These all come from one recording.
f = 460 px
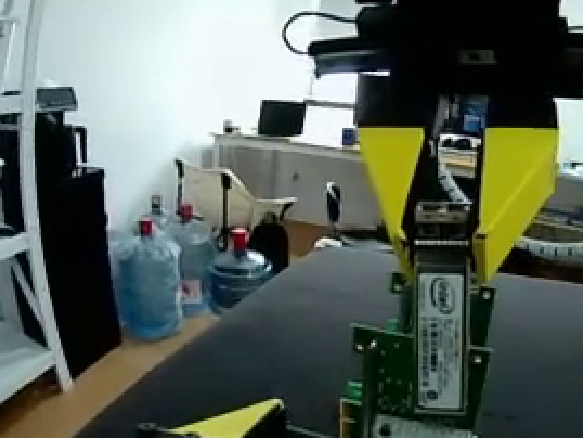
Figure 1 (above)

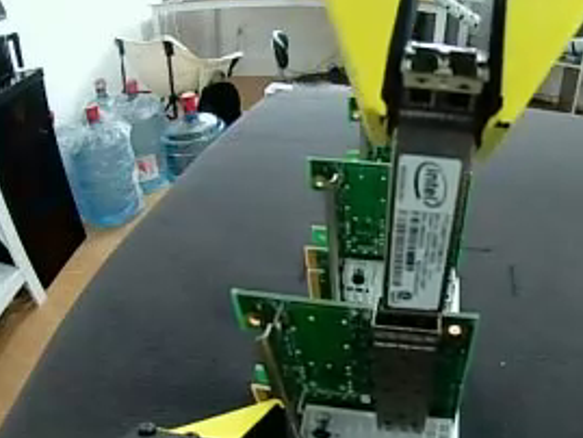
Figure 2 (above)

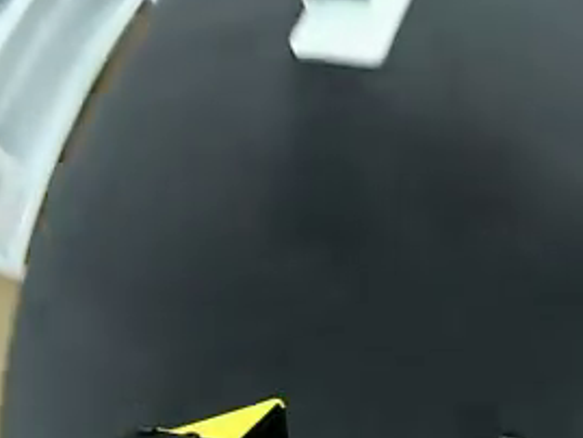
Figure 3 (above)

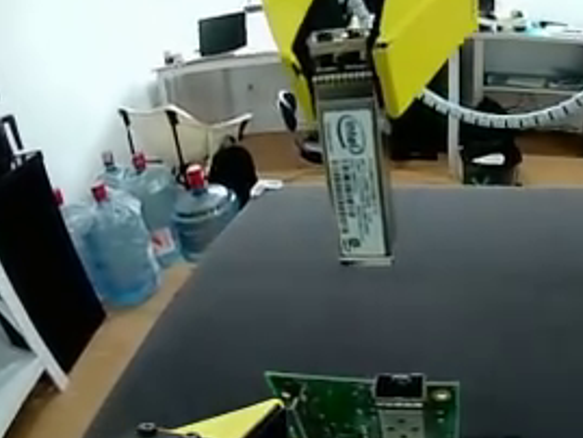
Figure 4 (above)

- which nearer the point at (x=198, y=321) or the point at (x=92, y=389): point at (x=198, y=321)
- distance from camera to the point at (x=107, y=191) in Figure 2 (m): 1.772
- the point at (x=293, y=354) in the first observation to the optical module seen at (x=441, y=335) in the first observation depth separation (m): 0.338
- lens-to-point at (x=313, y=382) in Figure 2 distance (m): 0.132
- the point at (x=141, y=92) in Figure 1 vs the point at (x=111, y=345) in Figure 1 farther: point at (x=141, y=92) in Figure 1
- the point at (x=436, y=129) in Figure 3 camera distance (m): 0.294
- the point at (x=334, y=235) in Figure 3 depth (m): 0.298
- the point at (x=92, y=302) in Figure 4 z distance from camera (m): 1.690
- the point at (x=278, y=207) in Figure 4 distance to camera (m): 0.601
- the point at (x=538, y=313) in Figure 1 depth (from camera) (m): 0.523
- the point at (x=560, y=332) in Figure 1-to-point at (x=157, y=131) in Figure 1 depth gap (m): 1.978
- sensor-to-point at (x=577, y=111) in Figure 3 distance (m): 0.259
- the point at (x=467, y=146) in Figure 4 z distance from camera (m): 2.140
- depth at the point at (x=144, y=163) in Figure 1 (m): 2.409
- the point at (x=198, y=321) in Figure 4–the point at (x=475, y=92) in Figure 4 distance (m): 2.176
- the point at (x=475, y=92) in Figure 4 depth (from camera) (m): 2.186
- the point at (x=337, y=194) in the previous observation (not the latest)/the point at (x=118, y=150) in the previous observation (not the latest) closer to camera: point at (x=337, y=194) in the previous observation (not the latest)
